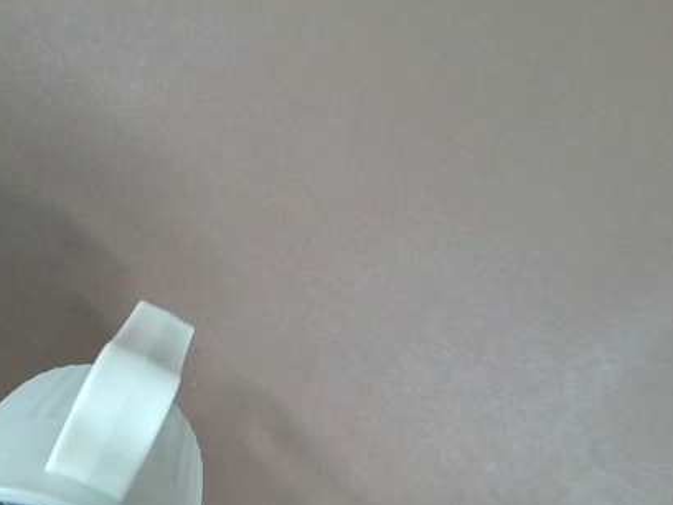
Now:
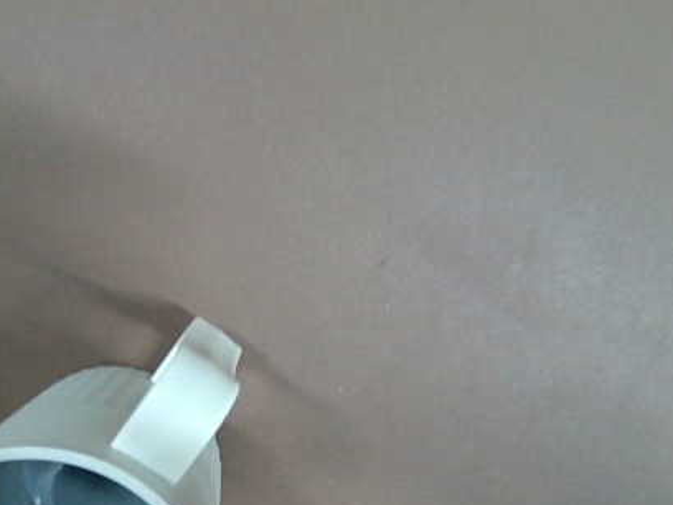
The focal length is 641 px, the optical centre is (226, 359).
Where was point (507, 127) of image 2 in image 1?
[308, 275]
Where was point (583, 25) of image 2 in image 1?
[375, 218]
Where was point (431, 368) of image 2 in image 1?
[217, 440]
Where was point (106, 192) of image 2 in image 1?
[3, 244]
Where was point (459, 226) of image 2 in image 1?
[258, 338]
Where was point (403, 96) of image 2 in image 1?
[237, 233]
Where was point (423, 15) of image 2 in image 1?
[263, 180]
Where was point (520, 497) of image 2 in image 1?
out of view
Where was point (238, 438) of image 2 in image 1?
hidden
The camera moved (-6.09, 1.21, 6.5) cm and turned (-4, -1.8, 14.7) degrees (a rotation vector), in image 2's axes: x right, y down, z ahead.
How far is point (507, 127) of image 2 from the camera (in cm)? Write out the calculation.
Match in image 1: (308, 275)
Lens distortion: small
With the camera's turn undone = (308, 275) rotated by (4, 1.8, -14.7) degrees = (299, 208)
Parallax in x = 299 − 507 = -208 px
Pixels from centre = 299 − 226 = 73 px
Depth = (focal length × move right − pixels from centre × move ahead) / parallax = (641 × (-6.09) − 73 × 6.5) / (-208) = (-3903.69 − 474.5) / (-208) = -4378.19 / (-208) = 21.0 cm
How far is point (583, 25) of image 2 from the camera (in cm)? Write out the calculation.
Match in image 1: (375, 218)
Lens distortion: small
With the camera's turn undone = (375, 218) rotated by (4, 1.8, -14.7) degrees = (352, 133)
Parallax in x = 352 − 583 = -231 px
Pixels from centre = 352 − 226 = 126 px
Depth = (focal length × move right − pixels from centre × move ahead) / parallax = (641 × (-6.09) − 126 × 6.5) / (-231) = (-3903.69 − 819) / (-231) = -4722.69 / (-231) = 20.4 cm
